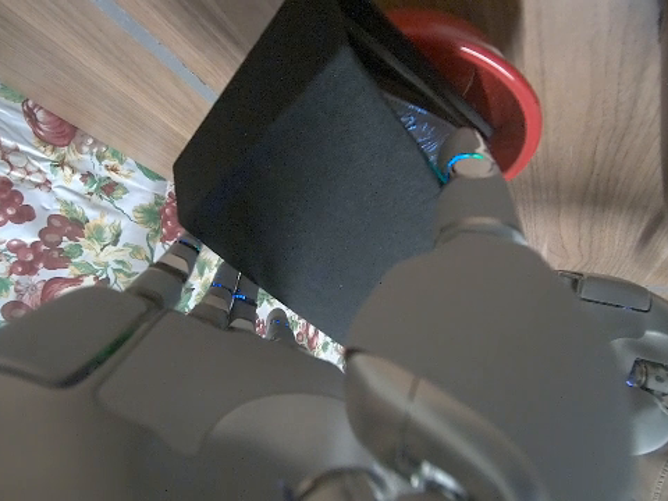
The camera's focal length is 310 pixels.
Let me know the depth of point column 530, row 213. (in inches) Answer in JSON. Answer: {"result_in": 14.4}
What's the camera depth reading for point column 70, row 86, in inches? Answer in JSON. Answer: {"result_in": 12.8}
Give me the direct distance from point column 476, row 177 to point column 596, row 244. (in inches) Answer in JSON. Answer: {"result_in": 16.1}
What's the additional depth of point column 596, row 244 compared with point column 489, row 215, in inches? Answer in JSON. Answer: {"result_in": 12.5}
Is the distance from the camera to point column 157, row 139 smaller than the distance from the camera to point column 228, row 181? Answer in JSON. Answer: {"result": false}
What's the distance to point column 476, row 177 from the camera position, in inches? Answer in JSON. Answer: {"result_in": 3.6}
